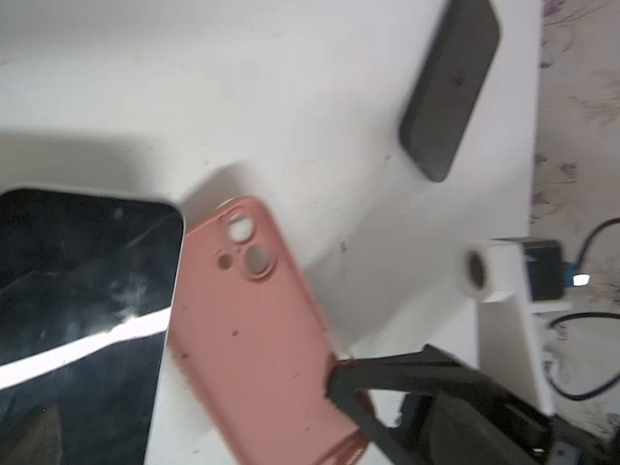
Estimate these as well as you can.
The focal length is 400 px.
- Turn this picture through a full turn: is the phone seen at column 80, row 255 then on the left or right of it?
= left
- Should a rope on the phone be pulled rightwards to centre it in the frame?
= yes
